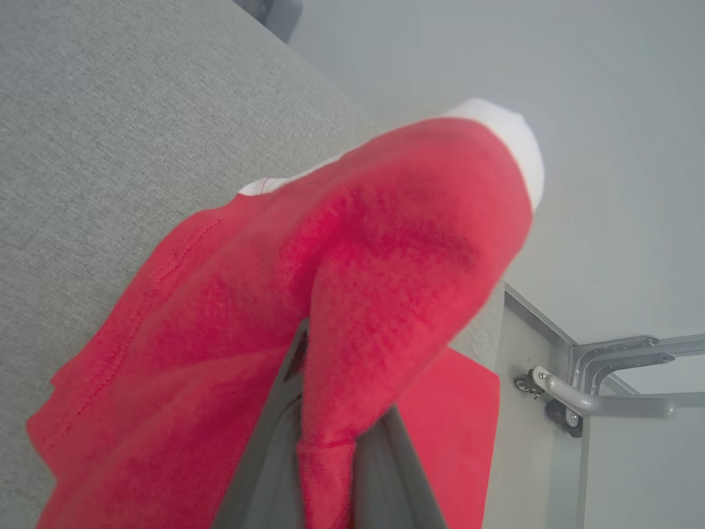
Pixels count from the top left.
the surface at (523,422) z distance from camera	92.3 cm.
viewer distance to the surface at (150,150)	18.9 cm.
the surface at (243,112) depth (from camera)	23.5 cm.
